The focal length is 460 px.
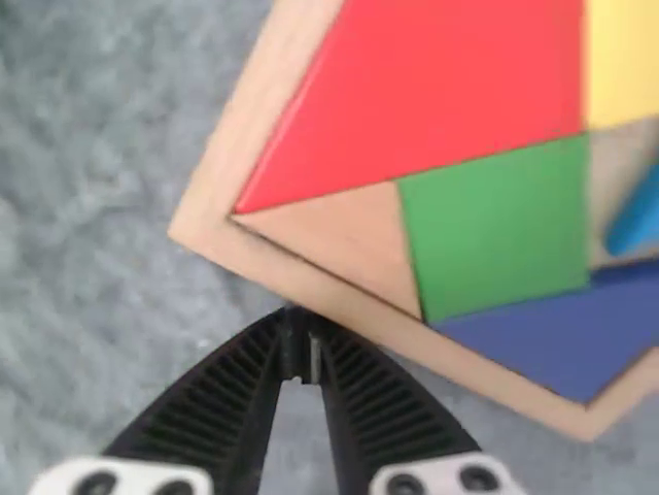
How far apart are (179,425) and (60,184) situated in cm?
6.4

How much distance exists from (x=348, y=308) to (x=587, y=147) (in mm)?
68

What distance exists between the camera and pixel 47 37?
0.10m

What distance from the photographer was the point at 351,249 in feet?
0.38

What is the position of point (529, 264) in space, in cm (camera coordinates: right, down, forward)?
(4.8, 0.4, 11.7)

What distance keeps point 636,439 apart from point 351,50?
135mm

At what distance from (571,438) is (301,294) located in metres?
0.09

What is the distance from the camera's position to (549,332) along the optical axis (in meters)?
0.12

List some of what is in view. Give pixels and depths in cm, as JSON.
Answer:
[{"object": "green square", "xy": [499, 221], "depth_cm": 11.3}, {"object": "big red triangle", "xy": [432, 94], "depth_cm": 10.3}, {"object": "square wooden tray", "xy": [221, 165], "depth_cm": 10.7}]

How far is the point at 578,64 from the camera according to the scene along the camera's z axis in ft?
0.33

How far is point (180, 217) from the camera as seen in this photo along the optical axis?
0.365 feet

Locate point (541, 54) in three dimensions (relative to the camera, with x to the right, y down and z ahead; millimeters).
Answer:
(43, -41, 99)

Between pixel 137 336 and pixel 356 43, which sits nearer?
pixel 356 43

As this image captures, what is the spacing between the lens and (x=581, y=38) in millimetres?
98

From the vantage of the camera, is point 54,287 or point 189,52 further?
point 54,287

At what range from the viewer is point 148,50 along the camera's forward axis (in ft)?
0.32

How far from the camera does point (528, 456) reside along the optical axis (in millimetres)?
140
